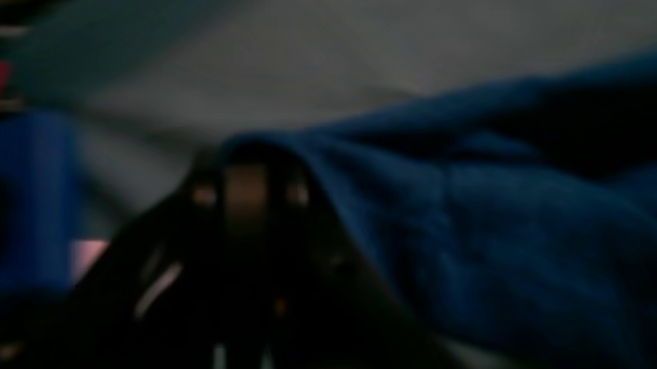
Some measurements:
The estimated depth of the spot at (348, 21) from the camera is 34.9 cm.
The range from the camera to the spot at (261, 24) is 36.5 cm.
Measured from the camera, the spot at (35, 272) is 28.2 cm away.
